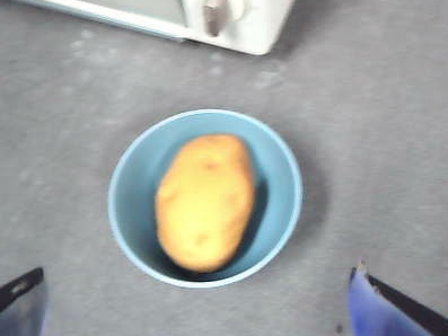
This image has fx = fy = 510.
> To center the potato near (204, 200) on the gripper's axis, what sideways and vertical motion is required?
0.4 cm right / 5.2 cm down
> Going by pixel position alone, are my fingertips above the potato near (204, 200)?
no
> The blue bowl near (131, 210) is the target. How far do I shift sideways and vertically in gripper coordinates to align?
4.4 cm left / 6.7 cm down
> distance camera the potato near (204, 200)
31.7 cm
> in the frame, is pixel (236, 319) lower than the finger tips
yes
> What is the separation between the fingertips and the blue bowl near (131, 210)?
21.0 cm
